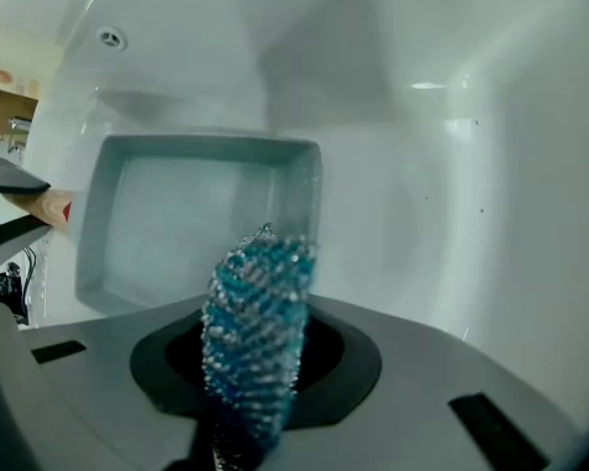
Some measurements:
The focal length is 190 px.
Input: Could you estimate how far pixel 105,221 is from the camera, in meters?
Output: 0.127 metres
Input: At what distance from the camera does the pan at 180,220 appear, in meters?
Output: 0.143 metres
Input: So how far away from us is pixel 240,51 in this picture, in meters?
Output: 0.086 metres
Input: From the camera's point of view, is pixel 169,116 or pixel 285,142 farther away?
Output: pixel 169,116
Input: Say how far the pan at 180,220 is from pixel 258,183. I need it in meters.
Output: 0.076 metres
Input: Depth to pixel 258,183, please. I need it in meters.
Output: 0.149 metres
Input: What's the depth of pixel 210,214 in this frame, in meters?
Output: 0.147 metres
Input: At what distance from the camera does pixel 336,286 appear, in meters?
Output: 0.140 metres
